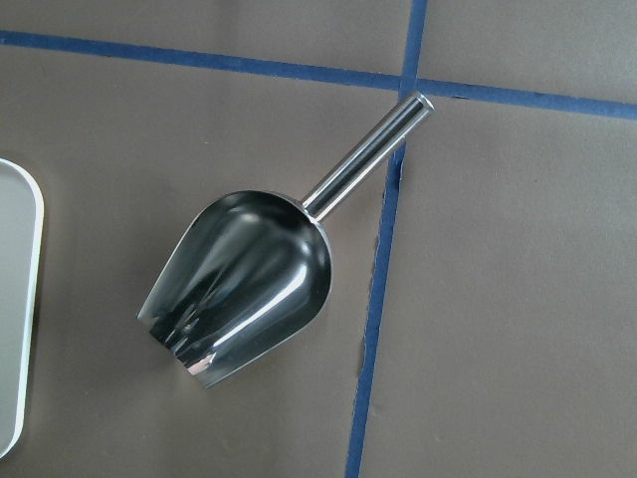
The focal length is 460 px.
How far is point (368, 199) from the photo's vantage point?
324mm

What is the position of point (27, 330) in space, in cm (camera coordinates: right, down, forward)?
(-21.1, 6.7, 33.2)

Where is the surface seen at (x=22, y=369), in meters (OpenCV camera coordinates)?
(-0.217, 0.097, 0.334)

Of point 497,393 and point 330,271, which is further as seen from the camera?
point 497,393

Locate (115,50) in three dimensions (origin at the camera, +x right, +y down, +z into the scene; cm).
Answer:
(-14.4, -13.2, 32.5)

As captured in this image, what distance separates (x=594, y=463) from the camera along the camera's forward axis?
0.33m

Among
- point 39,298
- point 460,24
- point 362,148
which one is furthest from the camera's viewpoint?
point 39,298

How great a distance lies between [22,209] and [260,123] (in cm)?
18.1

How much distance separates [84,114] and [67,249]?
0.10m

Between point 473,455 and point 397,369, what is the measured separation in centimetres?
8.3

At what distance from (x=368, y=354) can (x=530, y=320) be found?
0.380ft

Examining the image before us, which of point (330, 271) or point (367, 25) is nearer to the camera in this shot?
point (330, 271)

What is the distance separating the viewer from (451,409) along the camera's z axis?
33.0cm

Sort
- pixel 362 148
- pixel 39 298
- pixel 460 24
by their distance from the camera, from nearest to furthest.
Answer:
1. pixel 362 148
2. pixel 460 24
3. pixel 39 298

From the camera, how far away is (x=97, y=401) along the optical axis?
0.34 meters

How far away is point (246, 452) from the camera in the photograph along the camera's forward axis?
339 millimetres

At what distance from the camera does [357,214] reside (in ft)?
1.06

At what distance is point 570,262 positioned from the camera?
320 mm

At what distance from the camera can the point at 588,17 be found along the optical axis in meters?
0.31

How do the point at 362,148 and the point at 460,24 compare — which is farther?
the point at 460,24

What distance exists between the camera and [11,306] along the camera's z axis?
0.33 meters

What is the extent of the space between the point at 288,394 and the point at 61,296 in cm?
18.1

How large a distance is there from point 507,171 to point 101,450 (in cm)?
35.8
